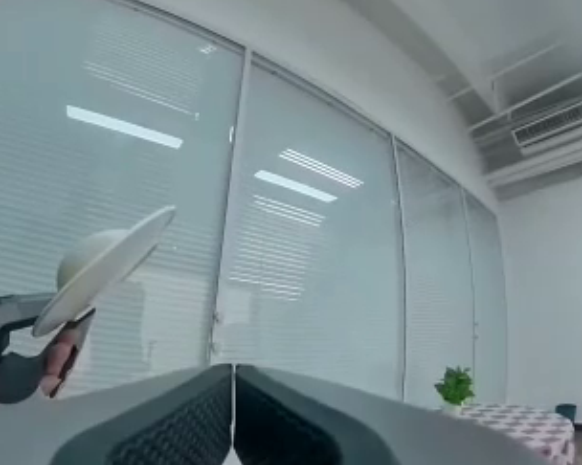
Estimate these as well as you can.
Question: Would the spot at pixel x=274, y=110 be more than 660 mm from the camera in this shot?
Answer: Yes

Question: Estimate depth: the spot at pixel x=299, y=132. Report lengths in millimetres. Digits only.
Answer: 1347

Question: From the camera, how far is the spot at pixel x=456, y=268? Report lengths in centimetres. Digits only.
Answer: 211.2

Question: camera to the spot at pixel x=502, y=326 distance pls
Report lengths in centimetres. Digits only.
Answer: 269.6

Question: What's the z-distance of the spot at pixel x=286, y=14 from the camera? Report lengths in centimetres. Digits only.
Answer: 148.3

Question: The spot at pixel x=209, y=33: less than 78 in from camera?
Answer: Yes

